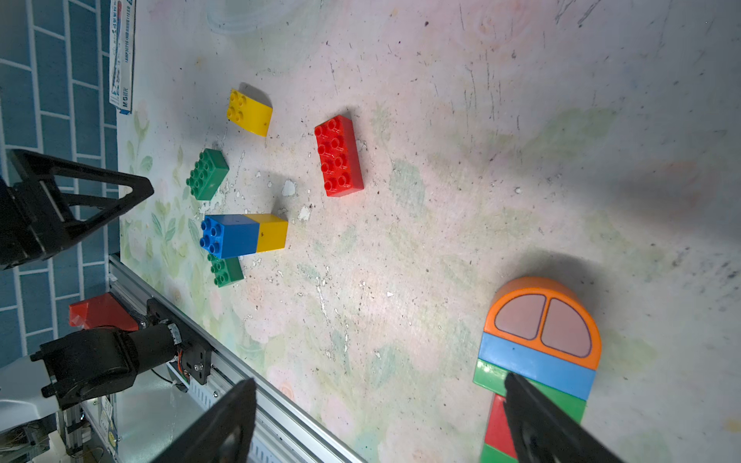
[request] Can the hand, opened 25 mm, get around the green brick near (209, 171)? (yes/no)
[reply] No
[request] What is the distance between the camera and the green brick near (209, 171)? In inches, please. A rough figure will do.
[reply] 14 in
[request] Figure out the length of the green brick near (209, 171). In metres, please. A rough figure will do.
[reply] 0.07 m
